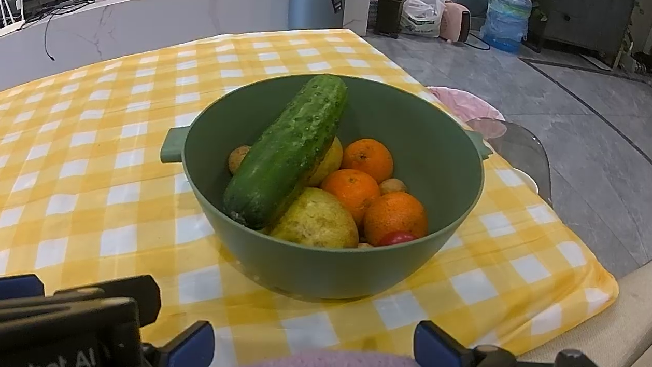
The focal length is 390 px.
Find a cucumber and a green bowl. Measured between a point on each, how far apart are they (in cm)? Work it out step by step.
Cucumber: pixel (278, 165), depth ≈ 19.5 cm
Green bowl: pixel (439, 158), depth ≈ 28.0 cm
Offset across the image ≈ 11.5 cm
Depth offset = 28.0 - 19.5 = 8.5 cm
Straight-line distance = √(offset across the image² + depth offset²) = √(11.5² + 8.5²) = 14.3 cm
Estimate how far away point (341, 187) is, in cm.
27.3
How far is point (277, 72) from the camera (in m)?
0.483
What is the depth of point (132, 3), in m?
1.305
